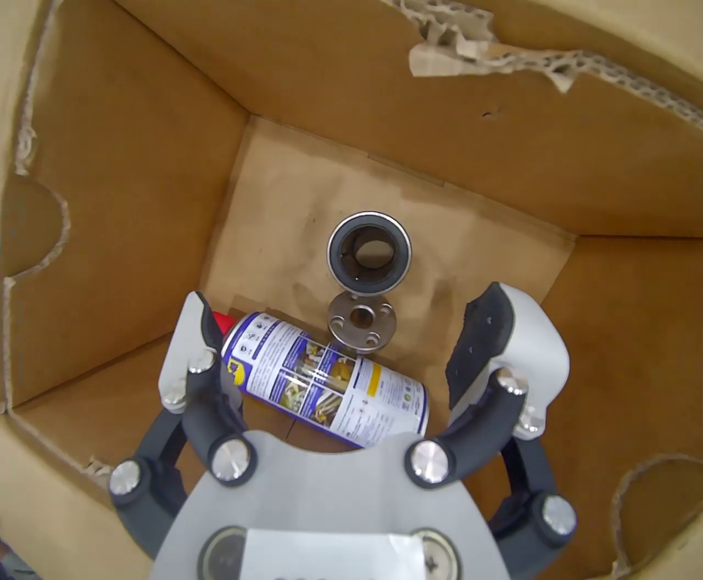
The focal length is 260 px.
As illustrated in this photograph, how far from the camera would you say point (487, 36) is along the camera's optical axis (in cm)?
6.3

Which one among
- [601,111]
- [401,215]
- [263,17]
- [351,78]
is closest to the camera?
[601,111]

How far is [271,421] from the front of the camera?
0.20 meters

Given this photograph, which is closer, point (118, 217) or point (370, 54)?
point (370, 54)

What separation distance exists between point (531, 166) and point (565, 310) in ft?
0.38

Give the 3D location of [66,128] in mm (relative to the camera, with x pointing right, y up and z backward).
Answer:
(-126, 70, -109)

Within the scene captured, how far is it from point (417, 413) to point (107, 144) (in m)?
0.25

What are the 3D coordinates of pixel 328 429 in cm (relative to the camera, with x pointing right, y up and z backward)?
(-1.0, -10.8, -19.0)

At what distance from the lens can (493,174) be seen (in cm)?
15.1

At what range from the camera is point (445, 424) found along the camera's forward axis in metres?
0.24

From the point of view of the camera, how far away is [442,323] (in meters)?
0.22

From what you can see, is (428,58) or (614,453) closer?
(428,58)

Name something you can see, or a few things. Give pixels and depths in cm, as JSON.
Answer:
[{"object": "steel-rimmed bearing", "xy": [369, 251], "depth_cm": 21.2}, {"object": "spray can", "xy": [329, 383], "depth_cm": 18.8}, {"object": "open cardboard box", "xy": [111, 219], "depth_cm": 14.9}, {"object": "round metal flange", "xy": [362, 325], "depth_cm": 20.8}]

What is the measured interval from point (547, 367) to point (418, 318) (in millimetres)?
155

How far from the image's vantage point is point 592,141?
0.08 m

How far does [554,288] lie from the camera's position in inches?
7.74

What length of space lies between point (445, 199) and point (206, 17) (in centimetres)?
18.0

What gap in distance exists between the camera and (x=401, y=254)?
0.15m
